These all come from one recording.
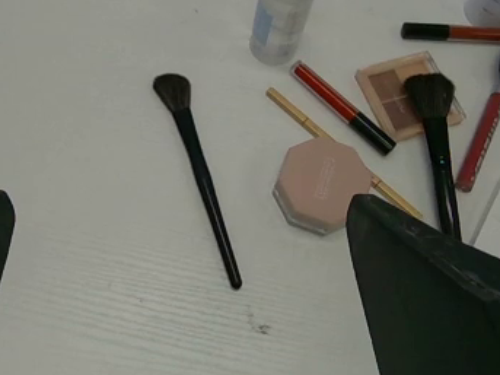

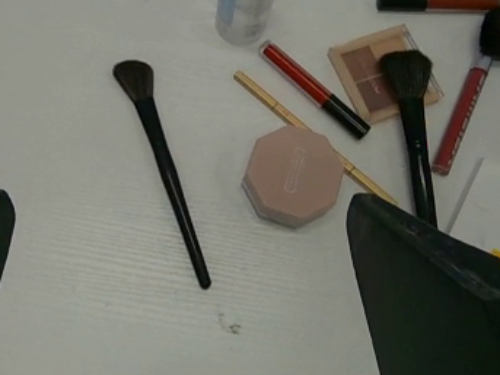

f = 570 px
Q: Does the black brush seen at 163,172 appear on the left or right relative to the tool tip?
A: left
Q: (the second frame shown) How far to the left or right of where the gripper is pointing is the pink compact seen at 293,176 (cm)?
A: 6.7 cm right
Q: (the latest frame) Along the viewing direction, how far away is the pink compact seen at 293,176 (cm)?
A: roughly 38.0 cm
